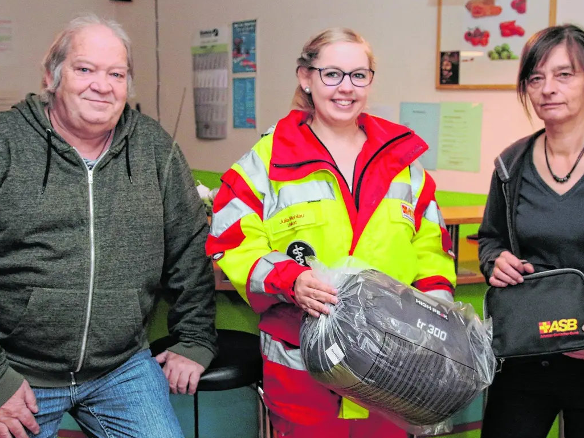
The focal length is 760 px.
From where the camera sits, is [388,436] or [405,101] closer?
[388,436]

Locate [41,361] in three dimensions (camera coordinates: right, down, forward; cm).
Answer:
(-56, 32, 171)

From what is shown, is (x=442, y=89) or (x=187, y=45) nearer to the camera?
(x=442, y=89)

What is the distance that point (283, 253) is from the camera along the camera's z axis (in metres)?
1.67

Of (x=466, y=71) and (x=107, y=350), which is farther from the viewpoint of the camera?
(x=466, y=71)

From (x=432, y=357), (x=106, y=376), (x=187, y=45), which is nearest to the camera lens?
(x=432, y=357)

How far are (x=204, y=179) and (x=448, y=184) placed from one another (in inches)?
82.0

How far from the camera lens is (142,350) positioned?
1855 millimetres

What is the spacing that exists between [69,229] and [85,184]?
0.11m

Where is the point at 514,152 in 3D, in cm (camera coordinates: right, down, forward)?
(54, -16, 182)

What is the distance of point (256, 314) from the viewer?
2258mm

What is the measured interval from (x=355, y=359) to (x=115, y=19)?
498 centimetres

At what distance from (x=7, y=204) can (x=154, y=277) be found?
1.22 ft

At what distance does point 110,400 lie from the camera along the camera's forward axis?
1.77 metres

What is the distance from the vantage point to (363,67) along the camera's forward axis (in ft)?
5.59

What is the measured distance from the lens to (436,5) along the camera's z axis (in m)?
3.77

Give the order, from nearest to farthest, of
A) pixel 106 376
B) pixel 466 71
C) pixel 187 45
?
pixel 106 376 → pixel 466 71 → pixel 187 45

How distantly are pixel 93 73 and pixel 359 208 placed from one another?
668 millimetres

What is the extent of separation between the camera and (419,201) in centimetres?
177

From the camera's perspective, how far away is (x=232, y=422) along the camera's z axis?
230 cm

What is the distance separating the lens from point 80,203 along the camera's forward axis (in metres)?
1.69

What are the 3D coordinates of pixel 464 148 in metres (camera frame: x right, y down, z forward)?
(0.85, -0.35, 3.71)

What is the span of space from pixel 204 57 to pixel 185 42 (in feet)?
0.79
